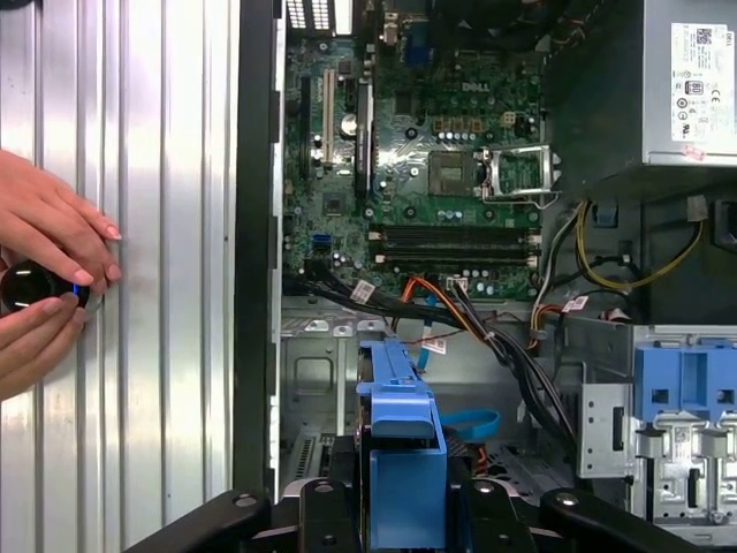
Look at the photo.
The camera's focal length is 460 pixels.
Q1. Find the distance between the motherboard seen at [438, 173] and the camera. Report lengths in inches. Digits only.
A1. 17.0

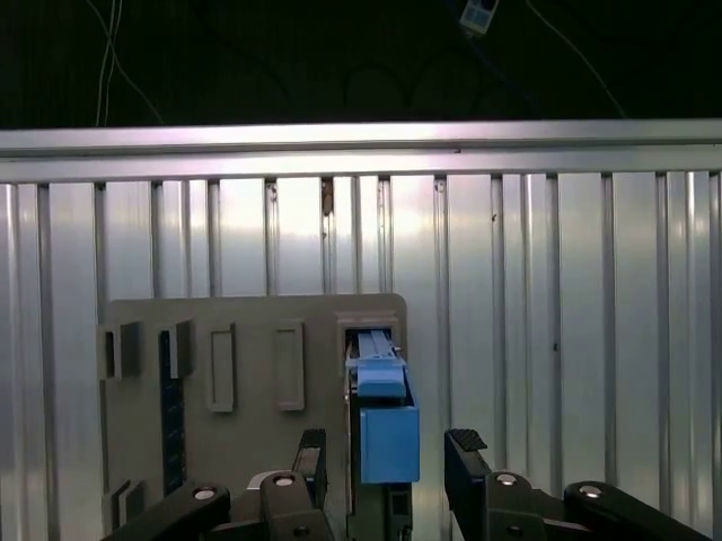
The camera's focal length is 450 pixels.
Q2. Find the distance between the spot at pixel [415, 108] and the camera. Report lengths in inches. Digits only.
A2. 44.0

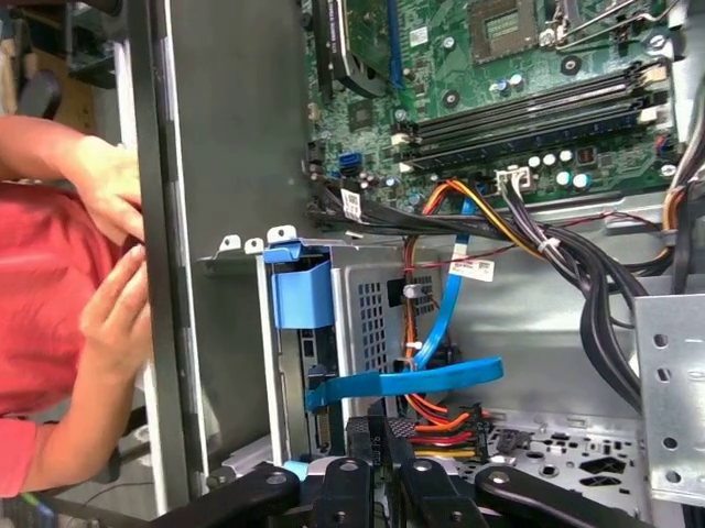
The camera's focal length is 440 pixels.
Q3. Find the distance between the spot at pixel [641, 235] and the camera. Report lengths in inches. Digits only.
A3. 10.2

